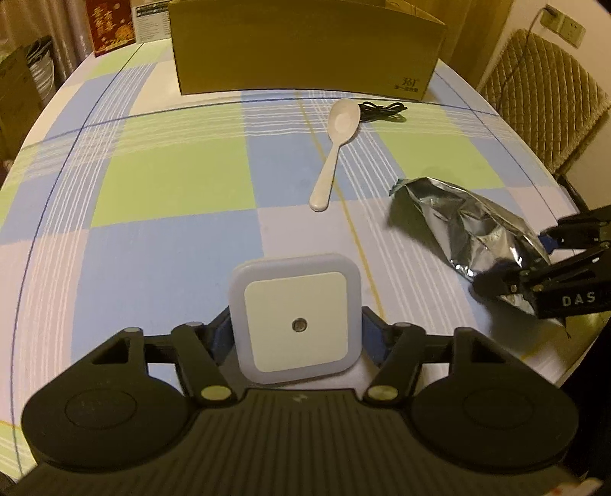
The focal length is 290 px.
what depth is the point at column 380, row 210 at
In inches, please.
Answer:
Approximately 9.1in.
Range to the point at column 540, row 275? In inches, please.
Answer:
5.3in from the camera.
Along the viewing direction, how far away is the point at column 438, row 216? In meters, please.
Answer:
Roughly 0.183m.
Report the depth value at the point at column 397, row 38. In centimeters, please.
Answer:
Roughly 26.6cm.
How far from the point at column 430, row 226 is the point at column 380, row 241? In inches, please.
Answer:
Around 1.6in, point to point.
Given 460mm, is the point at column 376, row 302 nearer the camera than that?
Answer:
Yes
